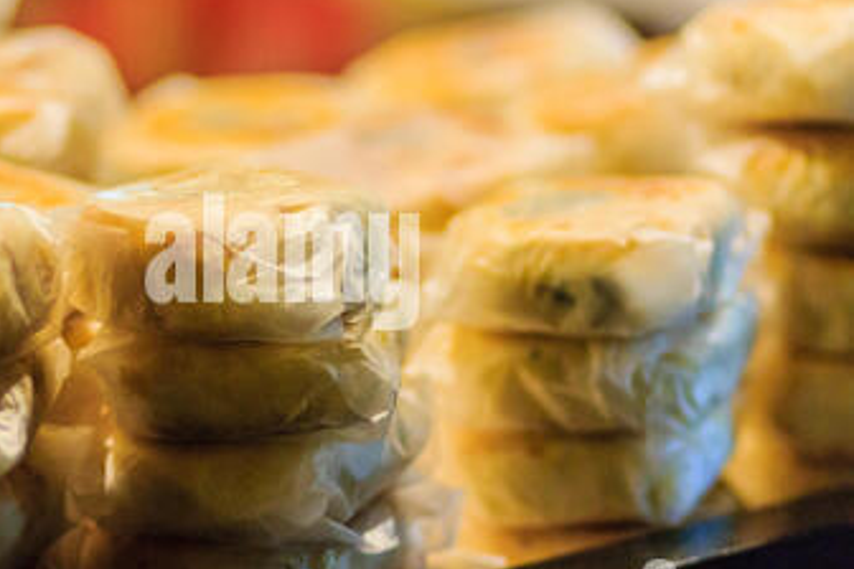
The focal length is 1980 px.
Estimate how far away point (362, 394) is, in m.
0.487
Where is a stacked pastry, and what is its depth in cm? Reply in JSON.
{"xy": [237, 407], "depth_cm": 48.2}
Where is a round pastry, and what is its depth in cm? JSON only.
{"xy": [590, 377], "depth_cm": 54.4}
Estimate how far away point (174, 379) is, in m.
0.480
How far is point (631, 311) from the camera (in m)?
0.534
